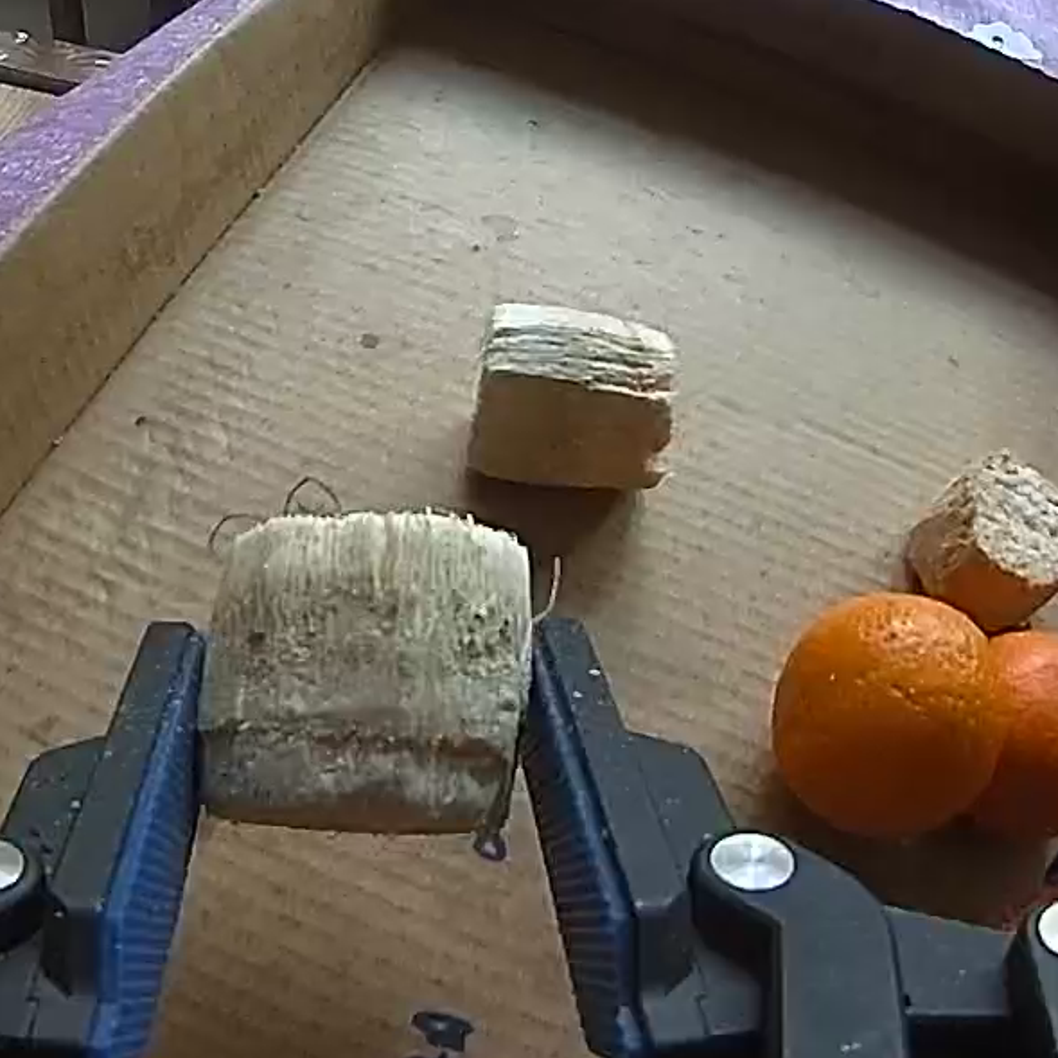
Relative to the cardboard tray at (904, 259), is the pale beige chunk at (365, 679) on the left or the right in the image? Left
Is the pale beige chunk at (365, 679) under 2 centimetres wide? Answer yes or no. No
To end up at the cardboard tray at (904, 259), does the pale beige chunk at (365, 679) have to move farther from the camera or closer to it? Farther
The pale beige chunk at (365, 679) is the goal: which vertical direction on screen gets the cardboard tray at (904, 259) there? Down
